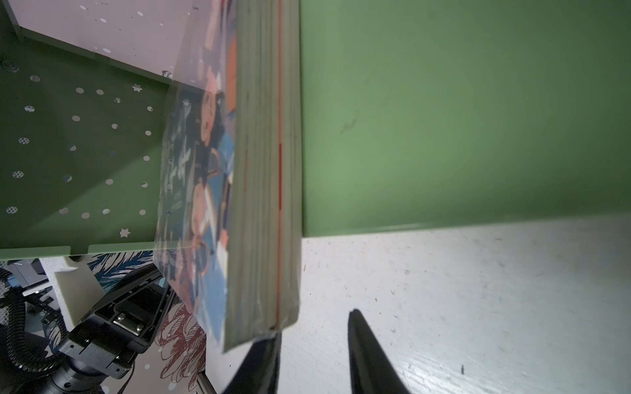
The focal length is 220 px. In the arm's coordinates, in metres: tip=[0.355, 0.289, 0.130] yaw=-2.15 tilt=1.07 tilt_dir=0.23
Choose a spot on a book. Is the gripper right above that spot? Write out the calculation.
Book: at (228, 233)
Where the gripper would land: (435, 283)
Gap right in the image: about 0.014 m, ignoring height (the point only appears left of the landing spot because of the viewpoint)
Gap up in the image: about 0.034 m
Image right, in the arm's axes = (cos(yaw), sin(yaw)) = (cos(-2.15), sin(-2.15)) = (-0.547, -0.837)
Image up, in the arm's axes = (-sin(yaw), cos(yaw)) = (0.837, -0.547)
Move = gap right * image right + gap up * image up = 0.014 * (-0.547, -0.837) + 0.034 * (0.837, -0.547) = (0.021, -0.030) m
Target = tip + move = (0.355, 0.289) + (0.021, -0.030) = (0.376, 0.259) m
Distance to move = sqrt(0.021^2 + (-0.030)^2) = 0.037 m
Lined up (within 0.02 m)? 0.037 >= 0.02, so no
